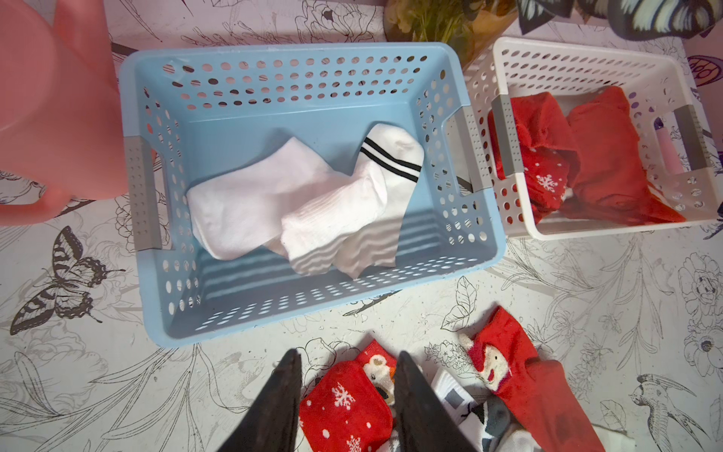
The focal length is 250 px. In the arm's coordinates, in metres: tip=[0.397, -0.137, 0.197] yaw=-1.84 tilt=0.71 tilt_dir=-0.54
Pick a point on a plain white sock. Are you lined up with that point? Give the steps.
Plain white sock: pixel (239, 204)
Spot straight below the gripper: (311, 309)
Gap right in the picture ≈ -0.076 m
Gap up in the picture ≈ 0.098 m
Picture right, in the arm's axes = (cos(yaw), sin(yaw)) = (cos(-1.84), sin(-1.84)) = (-0.266, -0.964)
Picture up, in the arm's axes = (-sin(yaw), cos(yaw)) = (0.964, -0.266)
Move = gap right · picture right + gap up · picture up = -0.076 · (-0.266, -0.964) + 0.098 · (0.964, -0.266) = (0.115, 0.047) m
New position = tip + move = (0.397, -0.137) + (0.115, 0.047) = (0.512, -0.090) m
Length of the move = √(0.115² + 0.047²) = 0.124 m
Lined up (within 0.02 m)? 0.124 ≥ 0.02, so no
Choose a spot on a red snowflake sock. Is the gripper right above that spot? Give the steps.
Red snowflake sock: pixel (345, 413)
Spot straight below the gripper: (311, 309)
Gap right in the picture ≈ 0.032 m
Gap up in the picture ≈ -0.087 m
Picture right, in the arm's axes = (cos(yaw), sin(yaw)) = (cos(-1.84), sin(-1.84)) = (-0.266, -0.964)
Picture up, in the arm's axes = (-sin(yaw), cos(yaw)) = (0.964, -0.266)
Move = gap right · picture right + gap up · picture up = 0.032 · (-0.266, -0.964) + (-0.087) · (0.964, -0.266) = (-0.092, -0.008) m
New position = tip + move = (0.397, -0.137) + (-0.092, -0.008) = (0.305, -0.145) m
Length of the move = √((-0.092)² + (-0.008)²) = 0.092 m
Lined up (within 0.02 m)? 0.092 ≥ 0.02, so no
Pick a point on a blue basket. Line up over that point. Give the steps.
Blue basket: pixel (214, 106)
Spot straight below the gripper: (311, 309)
Gap right in the picture ≈ -0.106 m
Gap up in the picture ≈ 0.192 m
Picture right, in the arm's axes = (cos(yaw), sin(yaw)) = (cos(-1.84), sin(-1.84)) = (-0.266, -0.964)
Picture up, in the arm's axes = (-sin(yaw), cos(yaw)) = (0.964, -0.266)
Move = gap right · picture right + gap up · picture up = -0.106 · (-0.266, -0.964) + 0.192 · (0.964, -0.266) = (0.213, 0.051) m
New position = tip + move = (0.397, -0.137) + (0.213, 0.051) = (0.610, -0.086) m
Length of the move = √(0.213² + 0.051²) = 0.219 m
Lined up before moving (within 0.02 m)? 0.219 ≥ 0.02, so no
